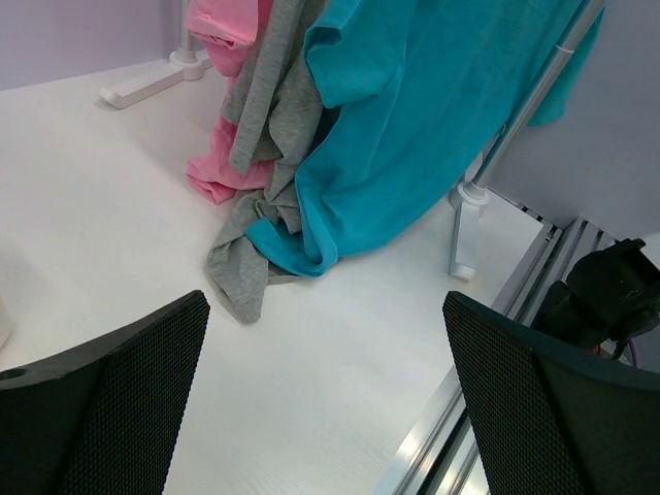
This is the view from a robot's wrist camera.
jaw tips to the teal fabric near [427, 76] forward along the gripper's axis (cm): 31
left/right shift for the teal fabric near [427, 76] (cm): right 10
